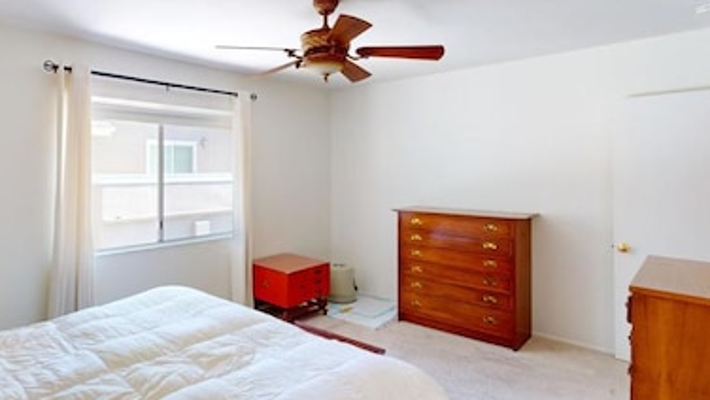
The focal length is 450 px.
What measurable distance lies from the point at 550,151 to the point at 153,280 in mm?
3555

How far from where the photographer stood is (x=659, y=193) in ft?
12.0

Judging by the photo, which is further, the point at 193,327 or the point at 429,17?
the point at 429,17

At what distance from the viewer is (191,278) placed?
13.0ft

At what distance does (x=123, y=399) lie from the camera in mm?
1447

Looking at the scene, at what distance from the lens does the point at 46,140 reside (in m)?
2.91

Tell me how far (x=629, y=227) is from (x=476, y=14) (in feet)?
6.59

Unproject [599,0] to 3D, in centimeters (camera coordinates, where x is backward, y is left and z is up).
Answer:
(-291, -136, 114)

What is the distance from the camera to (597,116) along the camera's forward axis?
13.0ft

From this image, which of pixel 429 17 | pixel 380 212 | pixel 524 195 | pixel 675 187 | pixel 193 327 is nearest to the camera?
pixel 193 327

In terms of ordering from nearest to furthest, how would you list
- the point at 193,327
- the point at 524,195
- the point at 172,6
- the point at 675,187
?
the point at 193,327, the point at 172,6, the point at 675,187, the point at 524,195

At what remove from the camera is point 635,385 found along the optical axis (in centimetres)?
187

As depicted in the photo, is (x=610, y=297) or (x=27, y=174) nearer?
(x=27, y=174)

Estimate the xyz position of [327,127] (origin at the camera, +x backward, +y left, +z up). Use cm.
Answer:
(-544, 38, 86)

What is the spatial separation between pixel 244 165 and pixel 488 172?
2.28 m

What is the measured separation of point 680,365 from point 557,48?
2782 millimetres

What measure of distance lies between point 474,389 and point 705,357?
155 cm

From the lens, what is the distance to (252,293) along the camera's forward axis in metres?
4.26

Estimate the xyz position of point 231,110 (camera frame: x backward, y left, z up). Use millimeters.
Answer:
(-4234, 1227, 863)

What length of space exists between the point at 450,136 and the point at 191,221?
266cm

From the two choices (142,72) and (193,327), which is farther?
(142,72)

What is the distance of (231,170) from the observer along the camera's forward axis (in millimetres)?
4295

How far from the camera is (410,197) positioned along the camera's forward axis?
16.2 feet
